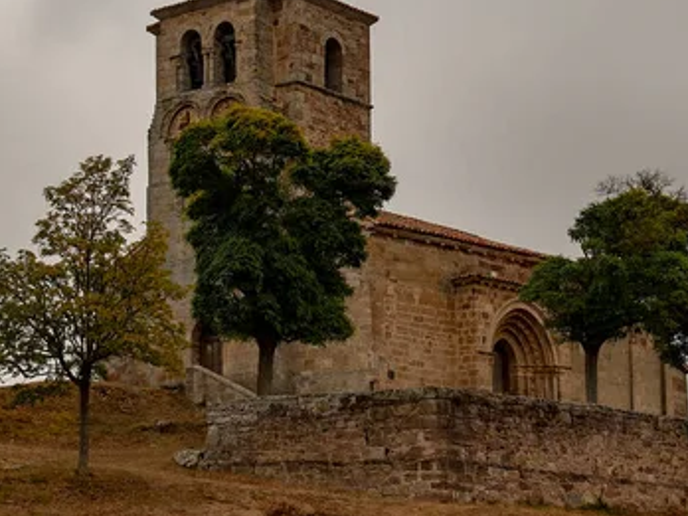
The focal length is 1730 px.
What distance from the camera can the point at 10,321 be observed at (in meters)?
28.7

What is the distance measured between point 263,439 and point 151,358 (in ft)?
11.9

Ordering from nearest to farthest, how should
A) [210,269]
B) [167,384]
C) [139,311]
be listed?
[139,311]
[210,269]
[167,384]

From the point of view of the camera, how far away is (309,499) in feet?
93.9

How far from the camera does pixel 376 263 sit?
4567 cm

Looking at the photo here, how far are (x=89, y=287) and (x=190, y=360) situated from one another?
53.2 ft

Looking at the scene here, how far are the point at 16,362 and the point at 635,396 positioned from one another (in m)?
27.9

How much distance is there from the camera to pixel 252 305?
3687 centimetres

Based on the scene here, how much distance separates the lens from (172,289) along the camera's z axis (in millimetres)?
30071

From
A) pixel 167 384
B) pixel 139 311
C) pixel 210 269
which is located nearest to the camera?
pixel 139 311

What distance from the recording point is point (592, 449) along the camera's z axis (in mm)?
33005

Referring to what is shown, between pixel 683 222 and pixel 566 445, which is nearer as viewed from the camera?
pixel 566 445

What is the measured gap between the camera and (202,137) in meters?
38.3

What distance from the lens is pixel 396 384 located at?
149 ft

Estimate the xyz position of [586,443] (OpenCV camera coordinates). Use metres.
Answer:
(4.58, 3.51, 32.94)

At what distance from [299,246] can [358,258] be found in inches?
70.8

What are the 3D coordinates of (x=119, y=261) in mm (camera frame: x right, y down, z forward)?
(-3820, 68, 29435)

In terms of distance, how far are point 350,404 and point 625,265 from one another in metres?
9.82

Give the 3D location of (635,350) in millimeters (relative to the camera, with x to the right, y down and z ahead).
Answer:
(8880, 2826, 52955)

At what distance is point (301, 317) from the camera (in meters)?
37.1

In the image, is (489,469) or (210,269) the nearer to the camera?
(489,469)

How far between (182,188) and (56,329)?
972 cm

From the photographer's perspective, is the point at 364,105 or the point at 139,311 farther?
the point at 364,105
